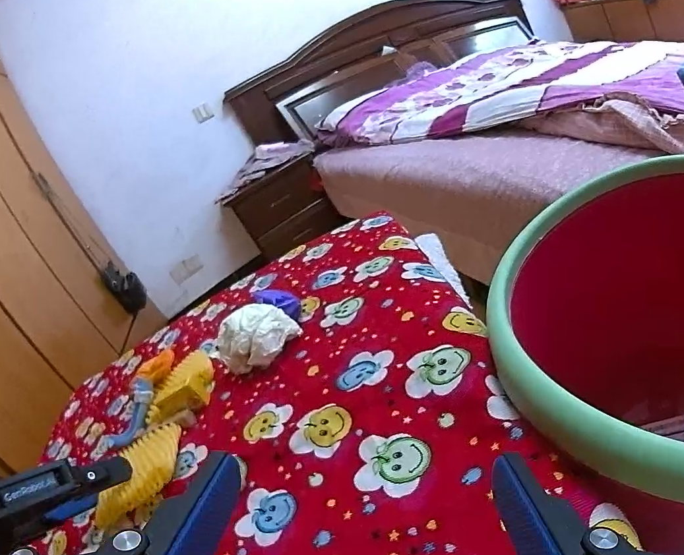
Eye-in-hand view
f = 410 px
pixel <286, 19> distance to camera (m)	1.907
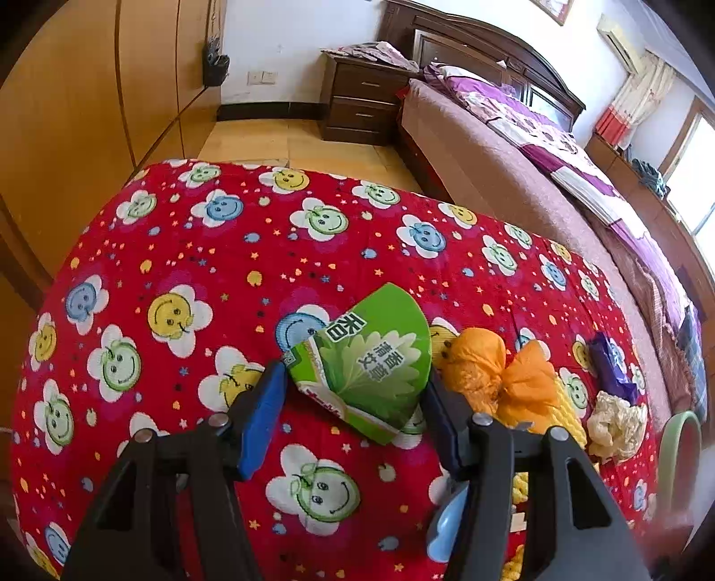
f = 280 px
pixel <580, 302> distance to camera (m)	0.202
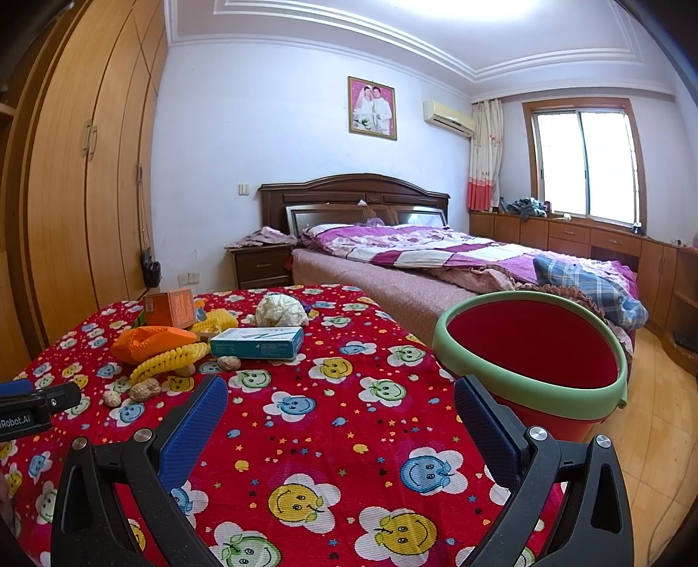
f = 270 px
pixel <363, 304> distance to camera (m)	0.406
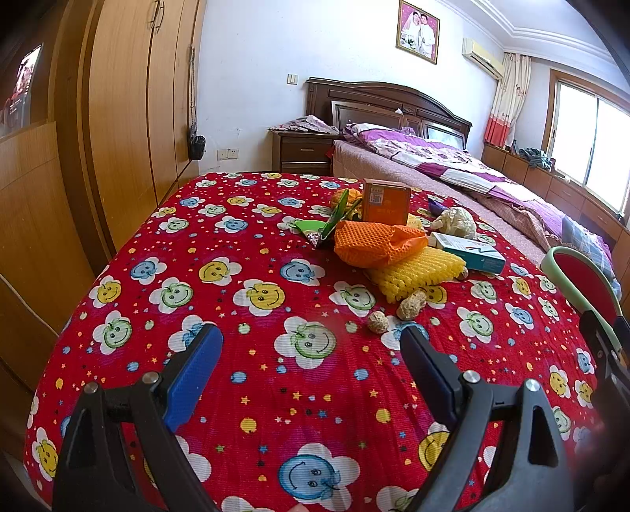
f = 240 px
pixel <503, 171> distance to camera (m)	2.308
